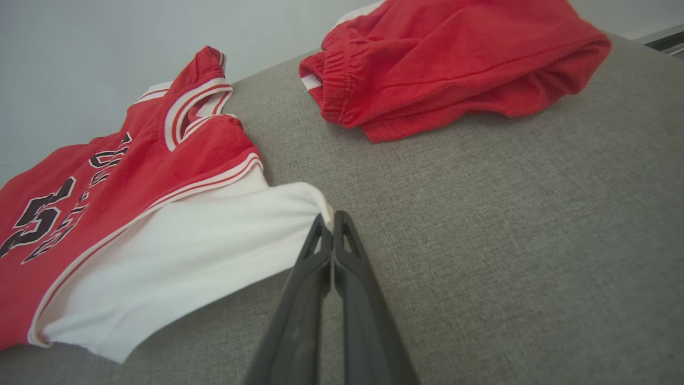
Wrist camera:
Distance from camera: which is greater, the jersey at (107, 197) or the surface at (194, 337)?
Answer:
jersey at (107, 197)
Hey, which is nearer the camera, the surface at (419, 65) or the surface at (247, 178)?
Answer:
surface at (419, 65)
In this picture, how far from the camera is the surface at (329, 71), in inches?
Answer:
5.8
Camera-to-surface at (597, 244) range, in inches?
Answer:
4.3
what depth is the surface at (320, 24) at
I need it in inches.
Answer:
18.5
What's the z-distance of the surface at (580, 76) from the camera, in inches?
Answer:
5.3
